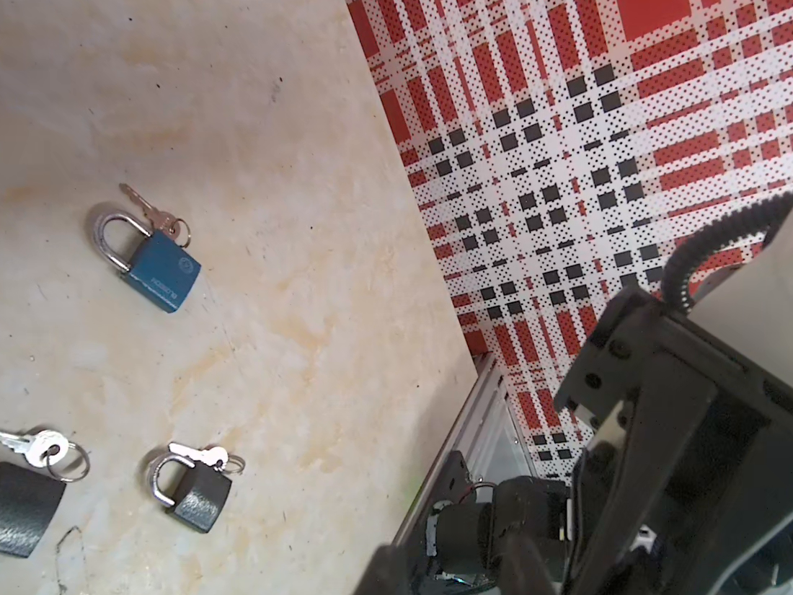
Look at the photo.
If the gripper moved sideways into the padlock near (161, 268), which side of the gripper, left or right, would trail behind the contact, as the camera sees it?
right

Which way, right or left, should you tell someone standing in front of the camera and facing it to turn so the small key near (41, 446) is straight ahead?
right

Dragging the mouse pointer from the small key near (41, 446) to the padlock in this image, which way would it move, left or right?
right

